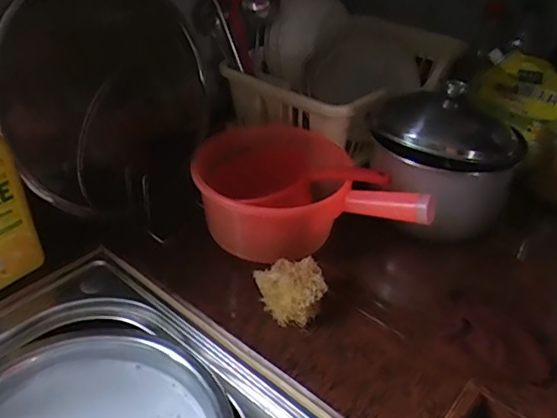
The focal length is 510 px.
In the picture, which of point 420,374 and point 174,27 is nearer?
point 420,374

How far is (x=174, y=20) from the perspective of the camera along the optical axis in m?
0.762

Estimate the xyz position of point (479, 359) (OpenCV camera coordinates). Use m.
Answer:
(0.218, 0.163, 0.557)

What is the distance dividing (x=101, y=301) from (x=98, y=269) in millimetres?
52

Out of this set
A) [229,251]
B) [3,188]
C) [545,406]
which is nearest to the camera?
[545,406]

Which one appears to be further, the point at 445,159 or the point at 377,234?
the point at 377,234

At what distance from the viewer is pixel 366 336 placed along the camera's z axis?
59.3 centimetres

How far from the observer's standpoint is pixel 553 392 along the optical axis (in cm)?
53.6

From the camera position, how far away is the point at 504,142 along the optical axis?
68.0 cm

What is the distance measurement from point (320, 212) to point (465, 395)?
10.67 inches

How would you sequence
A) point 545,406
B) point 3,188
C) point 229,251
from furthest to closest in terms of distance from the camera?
1. point 229,251
2. point 3,188
3. point 545,406

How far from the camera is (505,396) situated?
53.4 cm

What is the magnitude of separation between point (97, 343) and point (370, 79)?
61.0cm

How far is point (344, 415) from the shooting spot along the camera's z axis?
519 millimetres

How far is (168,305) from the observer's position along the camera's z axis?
0.650 meters

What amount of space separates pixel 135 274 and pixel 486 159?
472mm

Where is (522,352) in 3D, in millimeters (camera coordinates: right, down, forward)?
(266, 157, 561)

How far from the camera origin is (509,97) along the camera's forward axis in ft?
2.934

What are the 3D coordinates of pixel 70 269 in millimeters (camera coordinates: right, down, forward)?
(-293, 84, 722)

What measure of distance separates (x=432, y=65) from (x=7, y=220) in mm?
829

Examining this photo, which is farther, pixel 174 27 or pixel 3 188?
pixel 174 27

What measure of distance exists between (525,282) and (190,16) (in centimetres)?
66.7

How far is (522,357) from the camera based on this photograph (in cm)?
55.7
